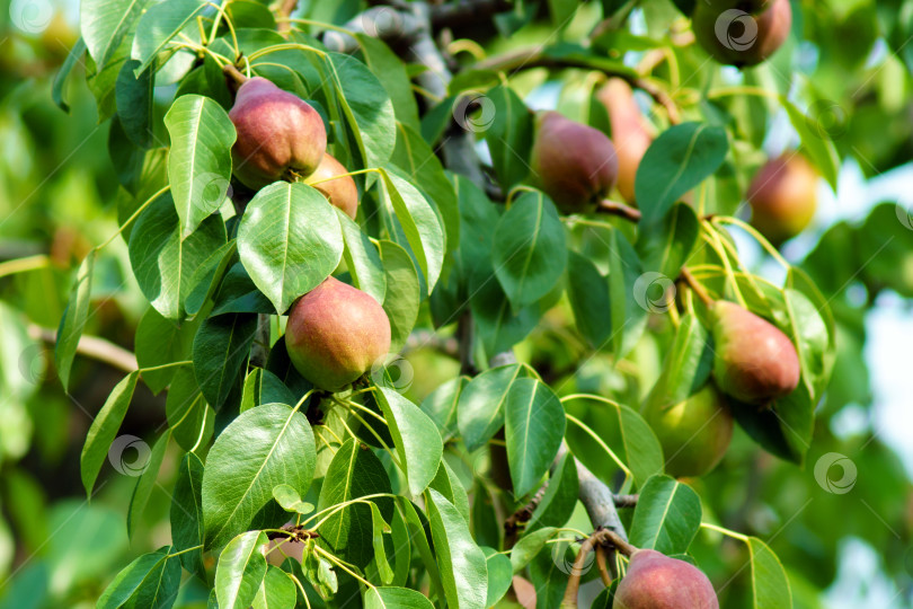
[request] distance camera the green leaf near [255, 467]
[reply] 33.2 in
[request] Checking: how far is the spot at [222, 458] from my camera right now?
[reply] 32.9 in
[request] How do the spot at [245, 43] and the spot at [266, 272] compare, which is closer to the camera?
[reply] the spot at [266, 272]
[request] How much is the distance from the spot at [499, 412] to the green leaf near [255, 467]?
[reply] 11.3 in
